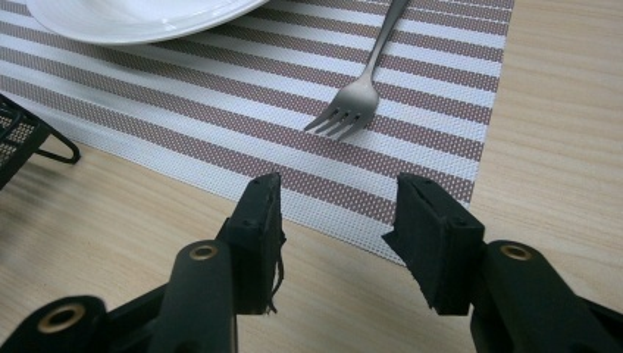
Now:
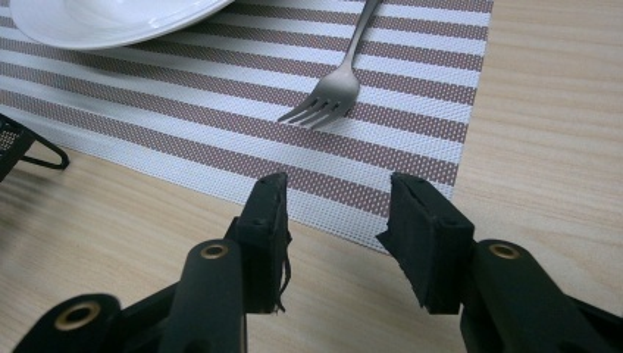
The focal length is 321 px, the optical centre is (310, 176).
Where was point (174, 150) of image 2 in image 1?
[190, 151]
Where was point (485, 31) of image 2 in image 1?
[501, 53]
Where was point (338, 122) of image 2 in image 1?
[359, 134]
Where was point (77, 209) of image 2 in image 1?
[88, 205]
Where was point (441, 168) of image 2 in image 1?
[458, 184]
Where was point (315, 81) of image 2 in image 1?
[334, 91]
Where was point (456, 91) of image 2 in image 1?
[472, 110]
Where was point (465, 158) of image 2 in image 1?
[480, 176]
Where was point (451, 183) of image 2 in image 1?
[467, 199]
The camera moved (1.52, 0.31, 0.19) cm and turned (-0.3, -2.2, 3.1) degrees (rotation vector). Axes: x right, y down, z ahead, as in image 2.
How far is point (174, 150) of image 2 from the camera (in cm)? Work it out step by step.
Same point in image 1: (190, 151)
Lens distortion: small
Without the rotation = (190, 151) rotated by (0.3, 2.2, -3.1) degrees = (203, 156)
Shift in x = 203 − 174 = 29 px
Pixels from centre = 203 − 310 = -107 px
Depth = (focal length × move right − pixels from centre × move ahead) / shift = (321 × 1.52 − (-107) × 0.19) / 29 = (487.92 − (-20.33)) / 29 = 508.25 / 29 = 17.5 cm
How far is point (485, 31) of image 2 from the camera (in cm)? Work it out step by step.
Same point in image 1: (501, 53)
Lens distortion: small
Without the rotation = (501, 53) rotated by (0.3, 2.2, -3.1) degrees = (511, 37)
Shift in x = 511 − 485 = 26 px
Pixels from centre = 511 − 310 = 201 px
Depth = (focal length × move right − pixels from centre × move ahead) / shift = (321 × 1.52 − 201 × 0.19) / 26 = (487.92 − 38.19) / 26 = 449.73 / 26 = 17.3 cm
